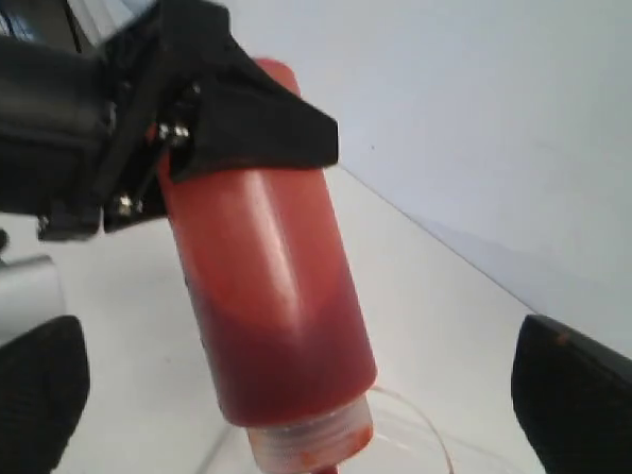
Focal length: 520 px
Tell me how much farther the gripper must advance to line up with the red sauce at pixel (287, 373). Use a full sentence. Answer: Along the gripper's pointing direction, the red sauce at pixel (287, 373) lies ahead of the fingertips by 30mm.
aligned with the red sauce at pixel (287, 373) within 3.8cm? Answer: Yes
